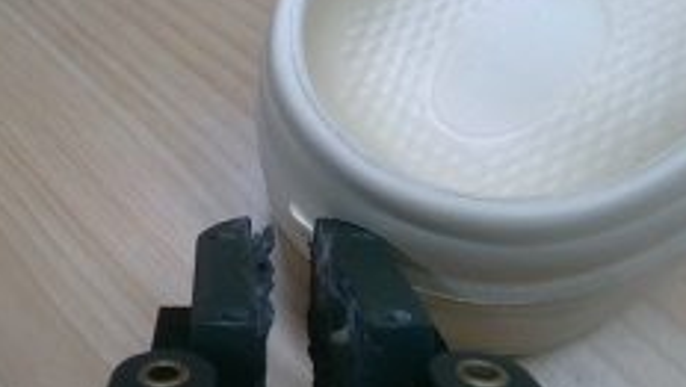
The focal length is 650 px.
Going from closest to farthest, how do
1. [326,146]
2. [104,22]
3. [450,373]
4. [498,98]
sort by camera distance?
[450,373], [326,146], [498,98], [104,22]

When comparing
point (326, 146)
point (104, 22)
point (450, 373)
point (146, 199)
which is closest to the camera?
point (450, 373)

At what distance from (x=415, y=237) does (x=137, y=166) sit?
0.086 m

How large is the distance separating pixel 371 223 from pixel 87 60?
0.367ft

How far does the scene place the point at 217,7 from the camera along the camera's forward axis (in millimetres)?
179

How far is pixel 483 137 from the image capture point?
0.388 feet

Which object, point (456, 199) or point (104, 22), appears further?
point (104, 22)

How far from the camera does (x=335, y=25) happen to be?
118 mm

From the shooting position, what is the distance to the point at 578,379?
12.8 cm

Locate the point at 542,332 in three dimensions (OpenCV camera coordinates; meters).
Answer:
(0.032, 0.023, 0.109)

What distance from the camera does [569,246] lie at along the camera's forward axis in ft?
0.296

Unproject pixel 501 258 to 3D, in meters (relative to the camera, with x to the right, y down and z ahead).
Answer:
(0.021, 0.009, 0.092)

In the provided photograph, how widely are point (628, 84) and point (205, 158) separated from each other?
3.49 inches

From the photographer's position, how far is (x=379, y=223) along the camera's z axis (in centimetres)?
9.6

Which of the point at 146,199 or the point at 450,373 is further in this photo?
the point at 146,199

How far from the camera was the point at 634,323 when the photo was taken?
0.137 metres

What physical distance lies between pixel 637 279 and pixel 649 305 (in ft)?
0.140

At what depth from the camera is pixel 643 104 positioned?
0.374 feet

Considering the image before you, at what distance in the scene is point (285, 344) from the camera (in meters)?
0.121

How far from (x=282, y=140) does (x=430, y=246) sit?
0.097 ft

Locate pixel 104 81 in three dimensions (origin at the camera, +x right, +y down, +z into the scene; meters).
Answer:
(-0.064, -0.030, 0.167)

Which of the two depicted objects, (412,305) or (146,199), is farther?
(146,199)
